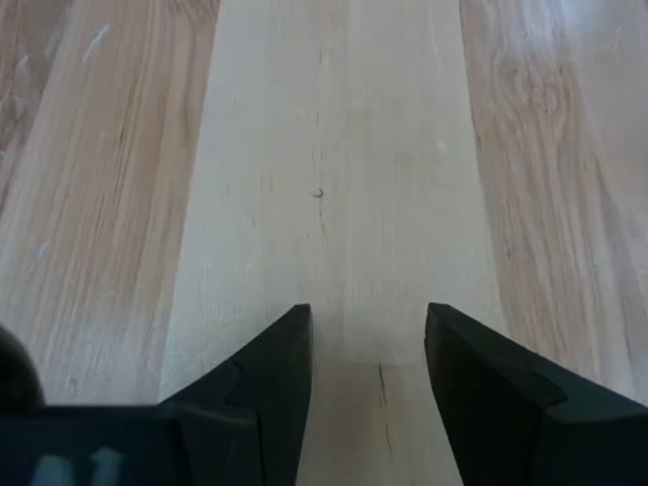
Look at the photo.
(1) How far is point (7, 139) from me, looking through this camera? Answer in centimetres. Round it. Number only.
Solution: 12
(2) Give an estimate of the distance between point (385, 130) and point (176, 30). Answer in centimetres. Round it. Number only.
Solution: 8
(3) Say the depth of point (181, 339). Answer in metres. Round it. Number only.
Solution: 0.12
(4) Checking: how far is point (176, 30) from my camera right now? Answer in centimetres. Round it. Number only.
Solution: 15
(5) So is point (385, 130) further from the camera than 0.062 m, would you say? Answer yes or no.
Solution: yes
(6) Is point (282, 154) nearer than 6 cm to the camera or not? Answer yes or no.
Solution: no
